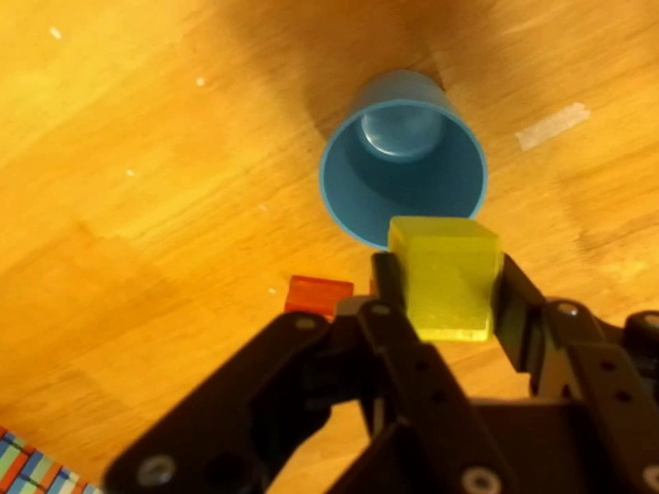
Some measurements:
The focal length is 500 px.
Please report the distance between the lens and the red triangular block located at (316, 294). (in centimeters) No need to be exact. 39 cm
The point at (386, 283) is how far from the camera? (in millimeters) 144 mm
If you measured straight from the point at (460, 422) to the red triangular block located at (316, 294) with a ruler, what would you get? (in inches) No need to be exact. 12 in
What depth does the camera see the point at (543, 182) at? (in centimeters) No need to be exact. 32 cm
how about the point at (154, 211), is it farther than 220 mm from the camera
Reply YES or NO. YES
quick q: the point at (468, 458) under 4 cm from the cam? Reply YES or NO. NO
